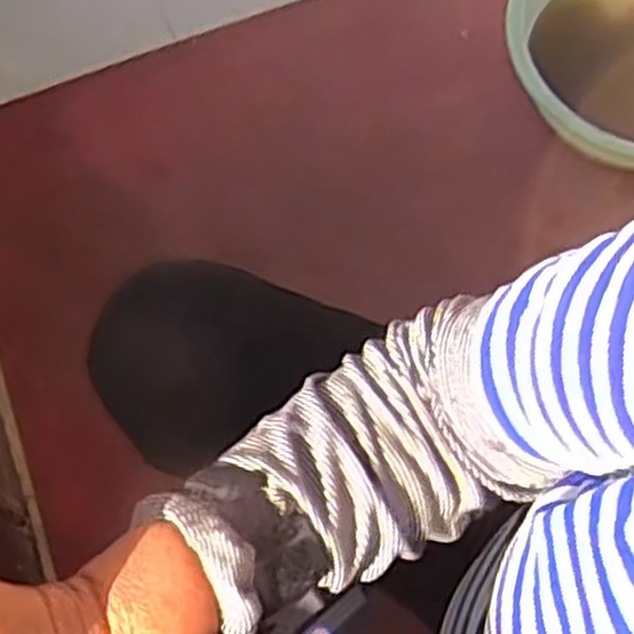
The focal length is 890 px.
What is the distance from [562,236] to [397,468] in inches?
34.56

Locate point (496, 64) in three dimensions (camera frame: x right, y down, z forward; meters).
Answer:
(0.247, -0.345, 1.278)

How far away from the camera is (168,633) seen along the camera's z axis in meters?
0.328

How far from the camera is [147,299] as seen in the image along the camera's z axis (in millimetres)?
606

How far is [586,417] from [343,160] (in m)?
0.958

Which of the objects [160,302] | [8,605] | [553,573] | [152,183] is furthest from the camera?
[152,183]

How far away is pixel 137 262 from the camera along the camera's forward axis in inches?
43.83

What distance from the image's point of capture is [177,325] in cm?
61.4

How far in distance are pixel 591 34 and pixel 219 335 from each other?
2.862 feet

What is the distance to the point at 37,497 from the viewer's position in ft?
3.466

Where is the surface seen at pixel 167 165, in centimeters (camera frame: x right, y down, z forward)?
(-19.3, -19.2, 117.0)

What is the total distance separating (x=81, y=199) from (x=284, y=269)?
27.1cm

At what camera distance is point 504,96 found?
126.8 cm

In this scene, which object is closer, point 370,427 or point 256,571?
point 256,571

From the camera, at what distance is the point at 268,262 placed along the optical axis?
119.1 centimetres

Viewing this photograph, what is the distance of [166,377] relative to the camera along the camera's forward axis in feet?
2.049

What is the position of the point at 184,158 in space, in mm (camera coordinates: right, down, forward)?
(-174, -205, 1192)

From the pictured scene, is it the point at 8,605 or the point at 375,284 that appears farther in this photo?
the point at 375,284

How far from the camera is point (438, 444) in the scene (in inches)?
15.60

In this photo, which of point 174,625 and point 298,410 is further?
point 298,410

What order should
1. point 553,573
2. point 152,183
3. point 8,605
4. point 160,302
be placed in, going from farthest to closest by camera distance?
point 152,183
point 160,302
point 553,573
point 8,605

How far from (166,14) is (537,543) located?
144.3cm

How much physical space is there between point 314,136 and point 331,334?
2.189ft
